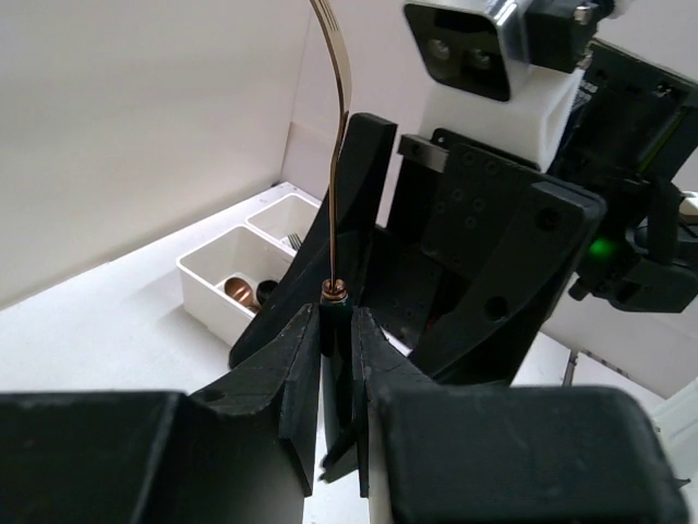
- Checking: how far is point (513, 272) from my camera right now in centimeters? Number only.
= 14.2
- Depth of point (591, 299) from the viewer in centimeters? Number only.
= 75.2
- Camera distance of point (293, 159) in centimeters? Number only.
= 95.9
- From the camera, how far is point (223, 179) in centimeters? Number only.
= 82.1
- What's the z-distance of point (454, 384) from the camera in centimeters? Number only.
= 16.2
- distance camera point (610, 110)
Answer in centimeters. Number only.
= 18.5
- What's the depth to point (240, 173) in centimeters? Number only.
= 85.5
